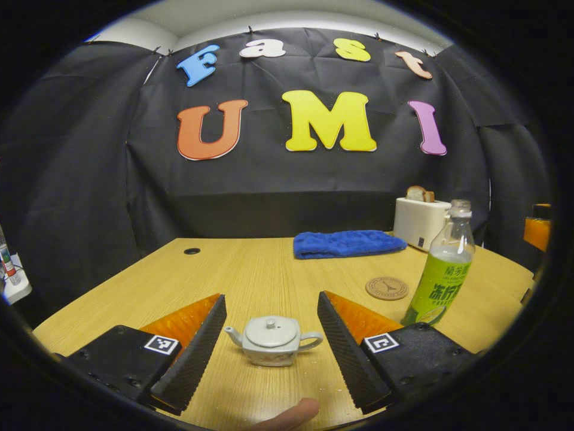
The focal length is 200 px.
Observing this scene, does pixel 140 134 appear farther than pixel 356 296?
Yes

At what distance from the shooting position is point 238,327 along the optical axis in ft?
0.726

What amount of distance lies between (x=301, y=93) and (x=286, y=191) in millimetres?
460

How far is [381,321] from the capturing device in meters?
0.090

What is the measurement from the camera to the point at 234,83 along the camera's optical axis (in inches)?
24.67

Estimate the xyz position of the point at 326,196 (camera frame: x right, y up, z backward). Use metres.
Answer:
(0.135, 0.073, -0.643)

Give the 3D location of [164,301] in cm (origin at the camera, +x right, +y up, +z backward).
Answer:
(-21.6, -17.8, -25.9)

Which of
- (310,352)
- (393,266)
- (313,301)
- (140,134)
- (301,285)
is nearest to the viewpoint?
(310,352)

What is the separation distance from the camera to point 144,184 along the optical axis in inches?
25.02

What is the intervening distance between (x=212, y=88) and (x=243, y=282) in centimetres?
88.4

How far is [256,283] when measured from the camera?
361mm

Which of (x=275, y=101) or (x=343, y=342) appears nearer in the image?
(x=343, y=342)

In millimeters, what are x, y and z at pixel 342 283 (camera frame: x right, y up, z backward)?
(114, -153, -350)

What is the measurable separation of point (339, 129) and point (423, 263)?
0.567m

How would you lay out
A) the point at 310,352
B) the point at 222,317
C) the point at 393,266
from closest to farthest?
the point at 222,317 → the point at 310,352 → the point at 393,266

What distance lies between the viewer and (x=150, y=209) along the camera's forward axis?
64.5cm

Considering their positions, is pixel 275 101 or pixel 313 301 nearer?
pixel 313 301

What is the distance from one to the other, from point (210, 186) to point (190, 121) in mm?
350

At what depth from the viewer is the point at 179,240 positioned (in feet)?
2.095

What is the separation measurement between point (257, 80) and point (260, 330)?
91.8cm

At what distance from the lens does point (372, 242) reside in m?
0.508

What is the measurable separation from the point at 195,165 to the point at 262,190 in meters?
0.287

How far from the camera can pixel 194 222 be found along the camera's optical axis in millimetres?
662
